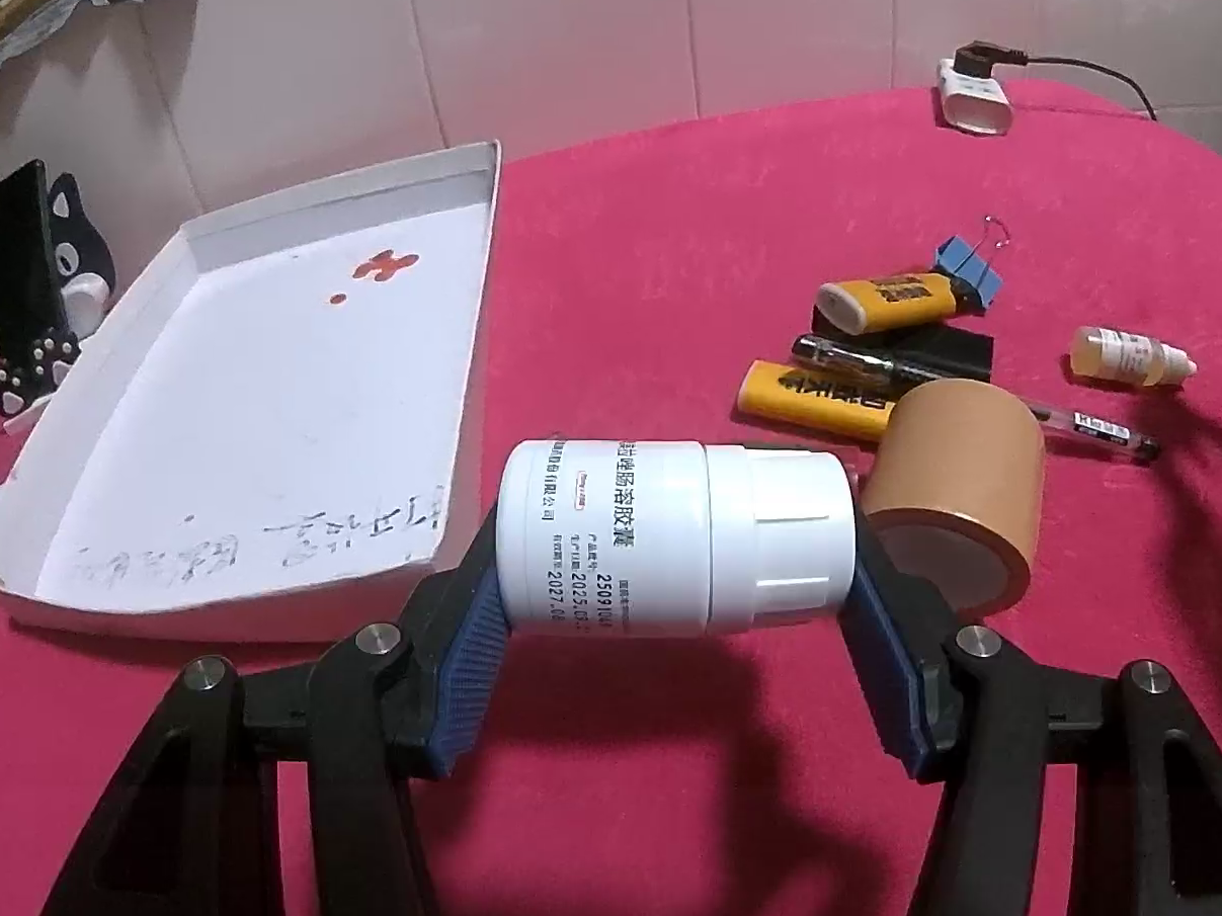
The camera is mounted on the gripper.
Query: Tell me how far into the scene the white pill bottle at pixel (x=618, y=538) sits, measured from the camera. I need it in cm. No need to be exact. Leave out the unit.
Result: 9
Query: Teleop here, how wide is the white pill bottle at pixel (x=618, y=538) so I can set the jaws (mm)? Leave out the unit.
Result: 32
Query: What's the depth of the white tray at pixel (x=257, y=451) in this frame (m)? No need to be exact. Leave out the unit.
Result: 0.22
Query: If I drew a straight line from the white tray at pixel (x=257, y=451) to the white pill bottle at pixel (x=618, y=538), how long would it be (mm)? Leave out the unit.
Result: 215
